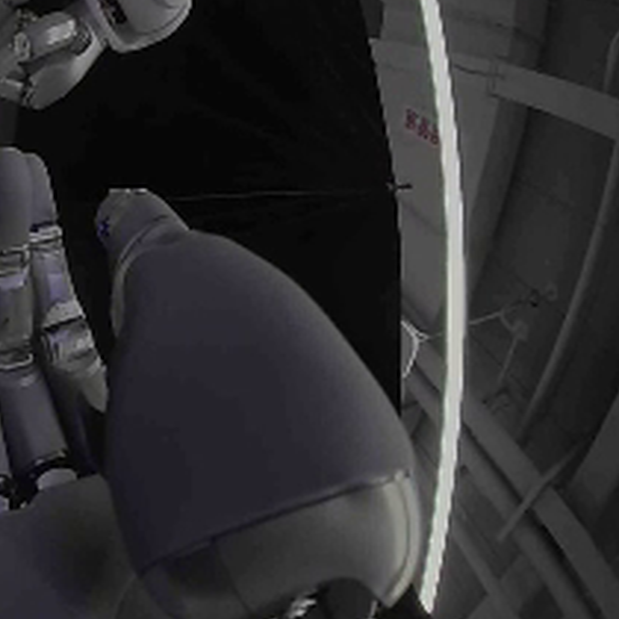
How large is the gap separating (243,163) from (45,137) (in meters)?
0.42

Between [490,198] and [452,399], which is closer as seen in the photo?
[452,399]

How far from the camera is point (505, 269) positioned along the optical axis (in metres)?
2.70

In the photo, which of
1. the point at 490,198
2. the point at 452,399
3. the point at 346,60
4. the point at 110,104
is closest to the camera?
the point at 110,104

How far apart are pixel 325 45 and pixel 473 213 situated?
1838 mm

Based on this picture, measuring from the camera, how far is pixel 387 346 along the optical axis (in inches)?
38.34

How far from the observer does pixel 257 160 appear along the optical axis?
821mm

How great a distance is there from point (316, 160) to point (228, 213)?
22.9 centimetres

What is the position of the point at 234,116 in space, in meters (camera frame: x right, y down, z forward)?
(-0.144, -0.321, 0.789)

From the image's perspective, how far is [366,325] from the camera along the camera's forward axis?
94.9 cm

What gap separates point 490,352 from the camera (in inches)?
100.98

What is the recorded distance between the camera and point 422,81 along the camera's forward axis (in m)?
2.73

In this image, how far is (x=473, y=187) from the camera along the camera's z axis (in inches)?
95.73

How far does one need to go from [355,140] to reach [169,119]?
437mm

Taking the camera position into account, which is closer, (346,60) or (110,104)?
(110,104)

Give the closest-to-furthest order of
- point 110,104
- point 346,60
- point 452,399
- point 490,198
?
point 110,104 < point 346,60 < point 452,399 < point 490,198

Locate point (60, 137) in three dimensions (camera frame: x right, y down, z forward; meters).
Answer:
(-0.479, -0.273, 0.646)

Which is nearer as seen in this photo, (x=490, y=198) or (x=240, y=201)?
(x=240, y=201)

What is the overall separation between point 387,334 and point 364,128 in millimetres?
387

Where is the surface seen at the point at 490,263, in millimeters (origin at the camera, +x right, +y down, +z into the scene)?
(1276, -210, 2775)

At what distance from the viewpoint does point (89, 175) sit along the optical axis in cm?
68.3

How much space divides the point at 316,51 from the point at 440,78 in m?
0.72

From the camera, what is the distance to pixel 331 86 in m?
0.91
